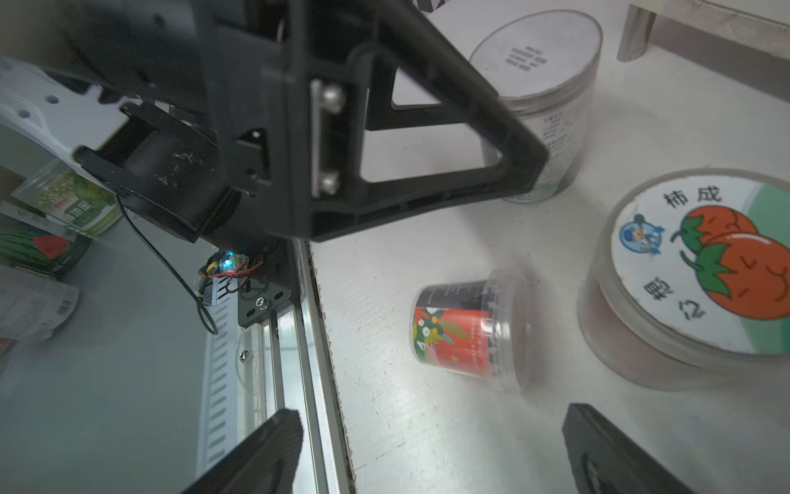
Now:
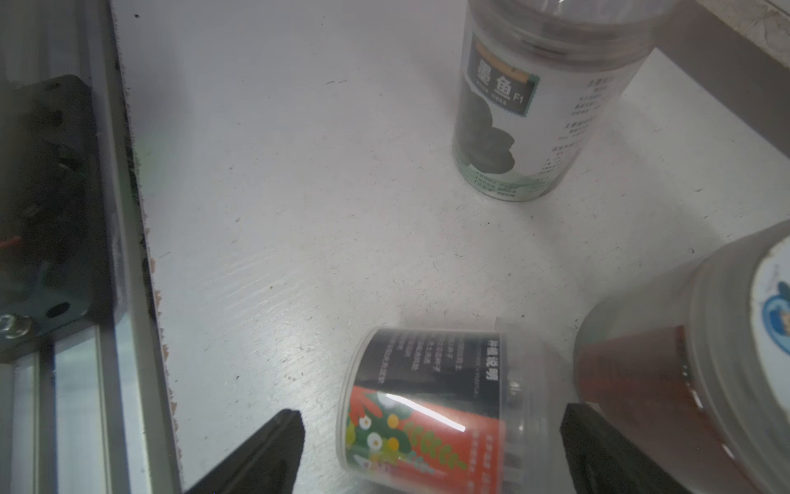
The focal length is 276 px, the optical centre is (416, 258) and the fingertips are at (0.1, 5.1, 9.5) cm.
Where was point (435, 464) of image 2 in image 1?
[455, 338]
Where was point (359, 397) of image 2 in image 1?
[418, 311]
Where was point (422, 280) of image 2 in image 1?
[463, 262]
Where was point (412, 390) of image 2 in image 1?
[443, 305]
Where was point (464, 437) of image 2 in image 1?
[467, 321]
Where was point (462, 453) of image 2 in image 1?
[467, 329]
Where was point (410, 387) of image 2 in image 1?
[442, 304]
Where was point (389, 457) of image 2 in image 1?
[433, 339]
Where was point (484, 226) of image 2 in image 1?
[510, 222]
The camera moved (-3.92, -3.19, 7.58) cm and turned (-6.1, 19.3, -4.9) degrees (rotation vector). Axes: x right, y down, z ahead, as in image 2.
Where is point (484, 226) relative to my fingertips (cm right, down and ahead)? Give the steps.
Match in image 1: (510, 222)
Lens distortion: small
With the camera's turn undone = (510, 222) rotated by (6.1, -19.3, 4.9) degrees = (418, 198)
Disparity in x = 418 - 484 = -66 px
Pixels from centre = 418 - 416 = 2 px
Depth = (focal length * move right - pixels from centre * move ahead) / disparity = (276 * (-3.92) - 2 * 7.58) / (-66) = (-1081.92 - 15.16) / (-66) = -1097.08 / (-66) = 16.6 cm
Right of the camera = (x - centre x) * depth / focal length = (484 - 416) * 16.6 / 276 = 4.1 cm
Down from the camera = (y - centre y) * depth / focal length = (226 - 258) * 16.6 / 276 = -1.9 cm
From the fingertips = (right, down, depth) - fingertips = (4.1, -1.9, 16.6) - (0.1, 5.1, 9.5) = (4.0, -7.0, 7.1) cm
Between the fingers? no
